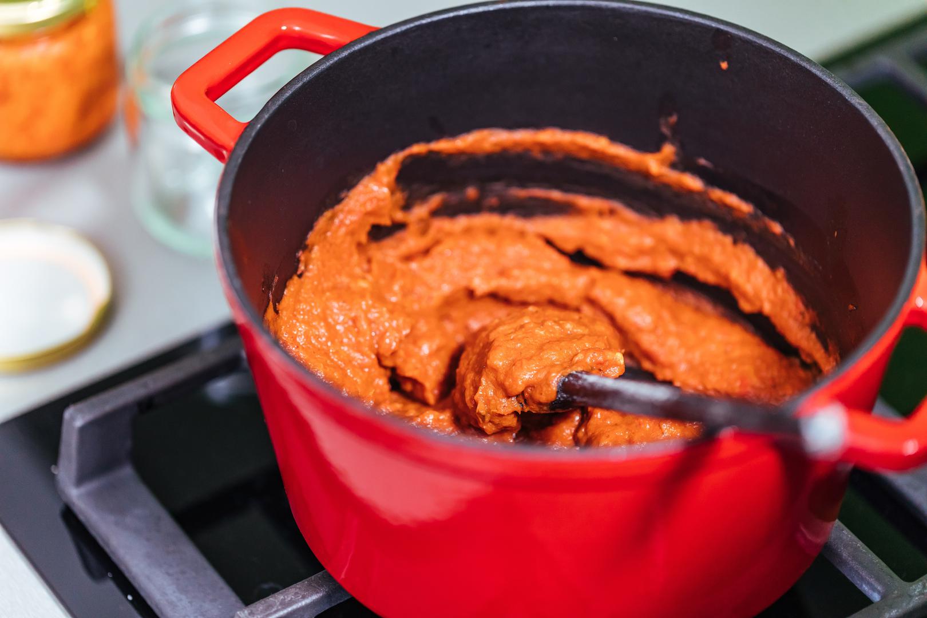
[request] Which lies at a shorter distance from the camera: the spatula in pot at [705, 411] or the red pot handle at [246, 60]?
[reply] The spatula in pot
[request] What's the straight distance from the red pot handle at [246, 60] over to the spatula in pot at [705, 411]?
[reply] 10.4 inches
